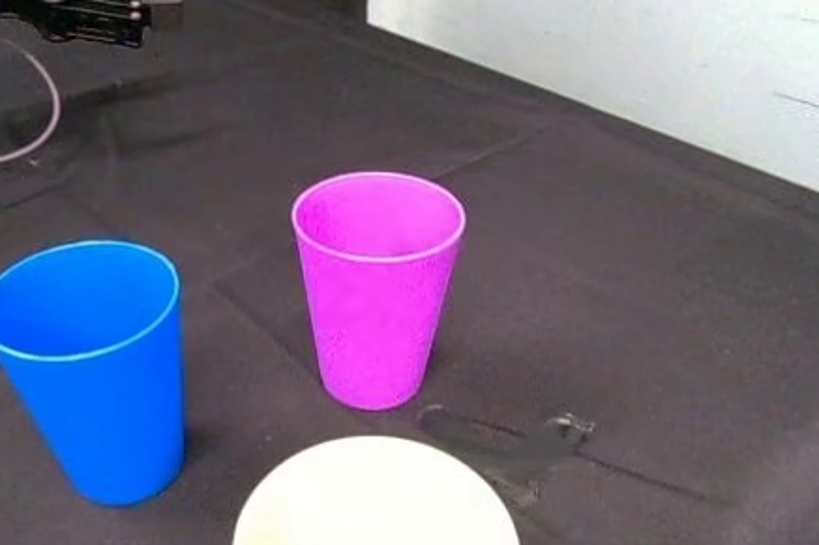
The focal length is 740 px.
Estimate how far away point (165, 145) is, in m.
0.501
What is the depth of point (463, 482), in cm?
16.8
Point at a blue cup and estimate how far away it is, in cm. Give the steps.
Location: (79, 321)
Edge pixels: (76, 243), (87, 496)
Apparent size = sqrt((87 - 76)^2 + (496 - 243)^2) = 253 px
Physical size ≈ 9.1 cm
Distance from the camera = focal length * physical size / apparent size = 740 * 9.1 / 253 = 26.6 cm
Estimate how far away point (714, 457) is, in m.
0.291
